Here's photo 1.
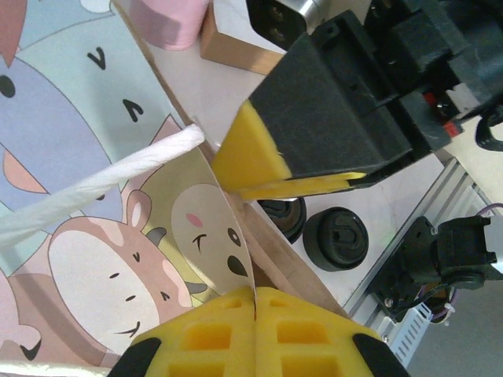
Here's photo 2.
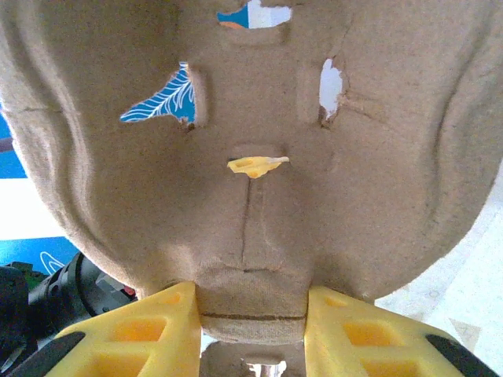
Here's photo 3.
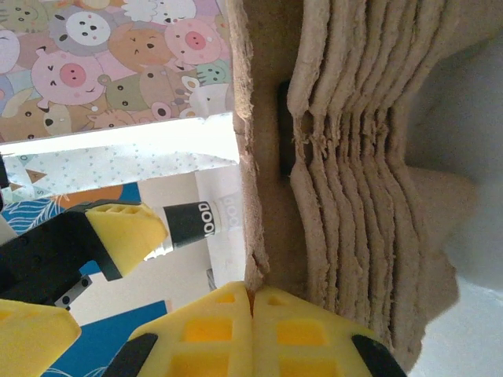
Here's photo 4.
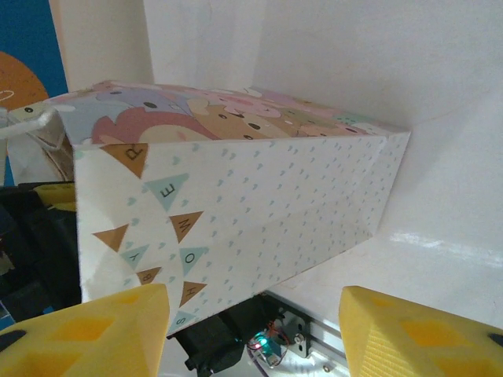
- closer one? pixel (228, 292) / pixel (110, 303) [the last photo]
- pixel (110, 303)
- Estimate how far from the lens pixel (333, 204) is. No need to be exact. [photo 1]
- 49 cm
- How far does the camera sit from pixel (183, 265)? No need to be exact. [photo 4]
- 14 cm
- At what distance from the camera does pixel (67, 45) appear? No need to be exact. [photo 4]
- 53 cm
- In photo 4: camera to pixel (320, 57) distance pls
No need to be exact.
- 32 cm
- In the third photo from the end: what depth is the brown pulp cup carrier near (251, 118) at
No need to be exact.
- 10 cm
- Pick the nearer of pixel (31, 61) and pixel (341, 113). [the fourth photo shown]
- pixel (341, 113)
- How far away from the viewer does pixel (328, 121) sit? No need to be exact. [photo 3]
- 9 cm
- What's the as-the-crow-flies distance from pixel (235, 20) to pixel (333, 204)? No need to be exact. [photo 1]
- 33 cm
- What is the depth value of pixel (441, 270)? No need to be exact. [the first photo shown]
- 42 cm
